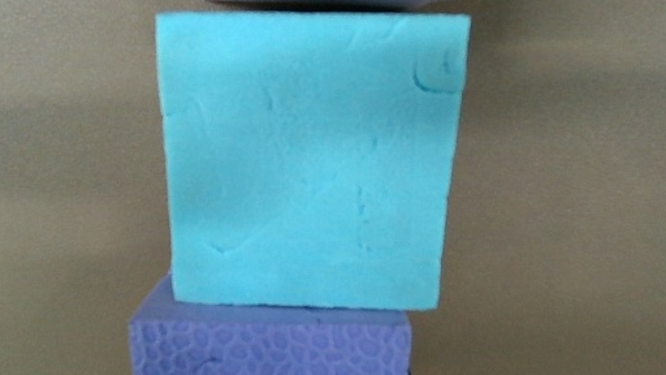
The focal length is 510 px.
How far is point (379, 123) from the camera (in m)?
0.097
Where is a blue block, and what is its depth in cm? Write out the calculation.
Pixel: (312, 124)
Edges: (309, 305), (313, 15)
Size in pixels = √((313 − 309)² + (305 − 15)²) = 290 px
True size ≈ 6.0 cm
Depth = focal length × true size ÷ size in pixels = 510 × 6.0 ÷ 290 = 10.6 cm
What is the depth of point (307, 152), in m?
0.099
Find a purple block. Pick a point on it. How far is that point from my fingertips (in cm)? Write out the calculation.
Where the fingertips would meet: at (283, 373), depth ≈ 16.4 cm
Purple block: at (204, 356), depth ≈ 10.6 cm
Ahead = object depth − fingertip depth = 10.6 − 16.4 = -5.8 cm
Right of the fingertips ≈ -1.3 cm
Down from the fingertips ≈ -2.6 cm
Distance = √(ahead² + right² + down²) = √((-5.8)² + (-1.3)² + (-2.6)²) = 6.5 cm
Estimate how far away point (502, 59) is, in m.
0.150
